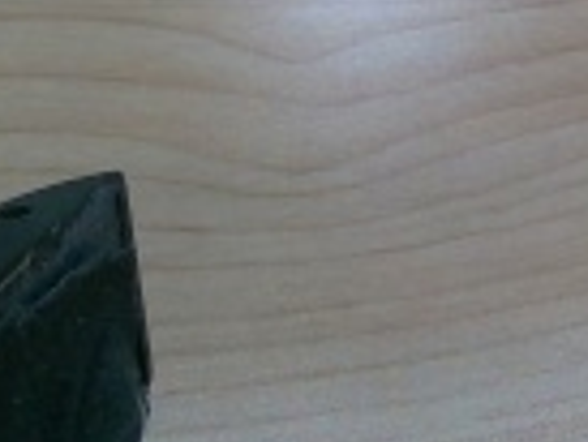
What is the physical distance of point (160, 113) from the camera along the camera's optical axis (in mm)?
154

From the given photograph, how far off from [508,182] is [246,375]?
0.176ft

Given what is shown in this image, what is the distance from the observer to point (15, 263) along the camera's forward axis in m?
0.075

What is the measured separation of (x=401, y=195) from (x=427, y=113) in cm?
1.9

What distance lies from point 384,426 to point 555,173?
5.5cm

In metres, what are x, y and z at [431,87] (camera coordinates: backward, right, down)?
(-0.162, 0.024, -0.023)

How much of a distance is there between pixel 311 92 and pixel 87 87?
0.035 m

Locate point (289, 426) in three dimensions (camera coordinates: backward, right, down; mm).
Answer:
(-123, 0, 26)

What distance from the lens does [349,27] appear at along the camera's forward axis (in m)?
0.170

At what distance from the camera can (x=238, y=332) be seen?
0.131 meters

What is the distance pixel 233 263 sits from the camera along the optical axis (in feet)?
0.451

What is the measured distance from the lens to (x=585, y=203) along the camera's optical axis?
148 millimetres

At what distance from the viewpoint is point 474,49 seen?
16.9 cm

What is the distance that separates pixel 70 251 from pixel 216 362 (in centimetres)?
5.1

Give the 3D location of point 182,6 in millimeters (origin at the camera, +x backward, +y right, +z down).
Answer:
(-170, -18, -38)

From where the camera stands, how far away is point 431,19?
173 millimetres

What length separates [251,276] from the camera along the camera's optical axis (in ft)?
0.447
